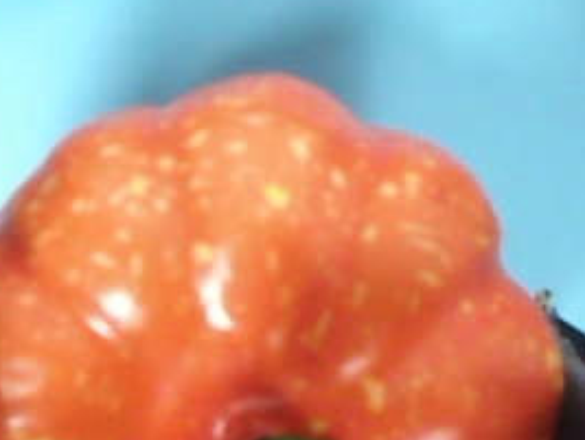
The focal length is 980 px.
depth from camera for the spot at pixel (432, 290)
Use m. roughly 0.117 m
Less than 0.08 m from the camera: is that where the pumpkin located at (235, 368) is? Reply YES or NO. NO
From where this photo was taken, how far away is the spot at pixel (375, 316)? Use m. roughly 0.114 m
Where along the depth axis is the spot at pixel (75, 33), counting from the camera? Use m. roughly 0.175 m
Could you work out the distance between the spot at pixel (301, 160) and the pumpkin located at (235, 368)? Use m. roughly 0.026 m
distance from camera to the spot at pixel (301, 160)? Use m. roughly 0.117 m
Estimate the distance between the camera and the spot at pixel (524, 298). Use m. roughly 0.126 m
